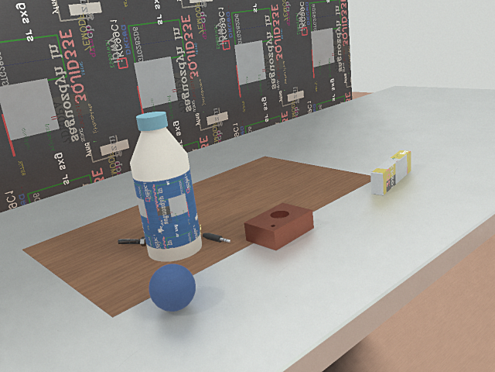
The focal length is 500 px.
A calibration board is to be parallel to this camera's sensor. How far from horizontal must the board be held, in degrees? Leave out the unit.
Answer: 71
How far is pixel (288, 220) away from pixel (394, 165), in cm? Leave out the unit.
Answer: 19.7
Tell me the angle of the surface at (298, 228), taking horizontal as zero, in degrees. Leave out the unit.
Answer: 90
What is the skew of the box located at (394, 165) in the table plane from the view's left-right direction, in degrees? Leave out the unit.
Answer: 53
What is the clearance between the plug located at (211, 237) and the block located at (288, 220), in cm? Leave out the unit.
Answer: 1.7
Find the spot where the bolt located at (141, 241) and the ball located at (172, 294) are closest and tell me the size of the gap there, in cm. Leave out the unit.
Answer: 12.1
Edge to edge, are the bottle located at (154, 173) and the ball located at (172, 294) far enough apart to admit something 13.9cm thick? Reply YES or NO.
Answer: NO
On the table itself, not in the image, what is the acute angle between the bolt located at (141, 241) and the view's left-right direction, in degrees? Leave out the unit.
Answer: 13
